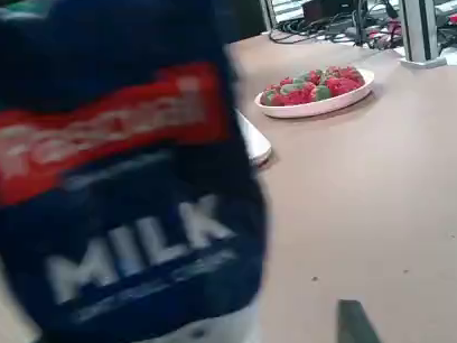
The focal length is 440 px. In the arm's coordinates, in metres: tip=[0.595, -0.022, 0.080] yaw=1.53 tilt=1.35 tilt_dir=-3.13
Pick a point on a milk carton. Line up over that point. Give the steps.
Milk carton: pixel (117, 186)
Going straight down, the gripper lands: below the image
Gap right in the image ≈ -0.002 m
Gap up in the image ≈ -0.043 m (as if seen from straight overhead; perspective puts the point's pixel above the landing spot)
Image right, in the arm's axes = (cos(yaw), sin(yaw)) = (cos(1.53), sin(1.53)) = (0.041, 0.999)
Image up, in the arm's axes = (-sin(yaw), cos(yaw)) = (-0.999, 0.041)
Move = gap right * image right + gap up * image up = -0.002 * (0.041, 0.999) + (-0.043) * (-0.999, 0.041) = (0.043, -0.004) m
New position = tip + move = (0.595, -0.022) + (0.043, -0.004) = (0.638, -0.026) m
Distance to move = sqrt(0.043^2 + (-0.004)^2) = 0.043 m
Lined up to begin with (within 0.02 m)? 0.043 >= 0.02, so no
